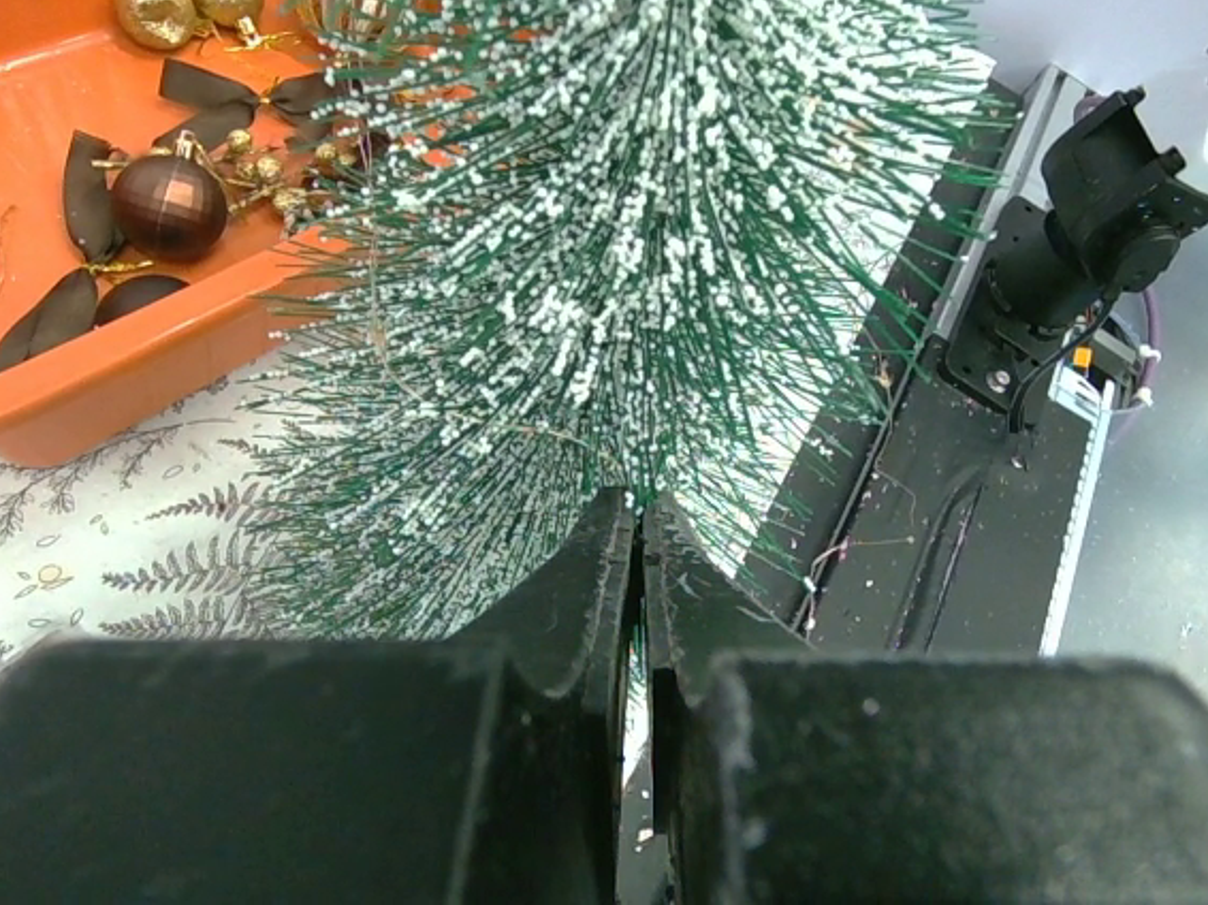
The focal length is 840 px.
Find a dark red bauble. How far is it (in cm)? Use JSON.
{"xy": [169, 205], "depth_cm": 37.3}
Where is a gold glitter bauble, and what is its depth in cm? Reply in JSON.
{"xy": [156, 13], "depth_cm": 43.8}
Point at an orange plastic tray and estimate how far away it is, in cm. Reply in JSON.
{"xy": [52, 71], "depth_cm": 43.2}
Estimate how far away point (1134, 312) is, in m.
0.60
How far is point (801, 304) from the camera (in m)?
0.13
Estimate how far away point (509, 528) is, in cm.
15.7
